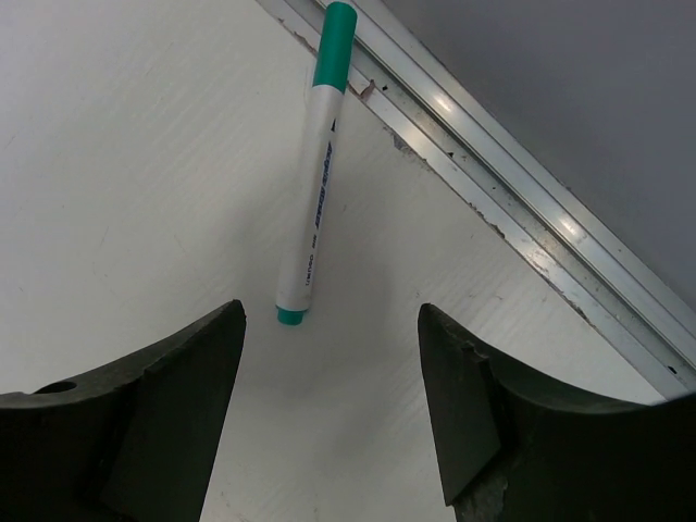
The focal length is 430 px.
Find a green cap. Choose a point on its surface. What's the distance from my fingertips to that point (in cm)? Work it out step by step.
Where the fingertips would meet: pixel (330, 315), depth: about 14.9 cm
Green cap: pixel (334, 19), depth: about 15.6 cm
Forward = object depth - fingertip depth = 15.6 - 14.9 = 0.7 cm
Right of the fingertips: about 0.1 cm
Down from the fingertips: about -10.8 cm
Total distance = sqrt(forward^2 + right^2 + down^2) = sqrt(0.7^2 + 0.1^2 + (-10.8)^2) = 10.8 cm
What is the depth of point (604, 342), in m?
0.185
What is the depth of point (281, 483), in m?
0.188
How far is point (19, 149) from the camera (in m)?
0.167
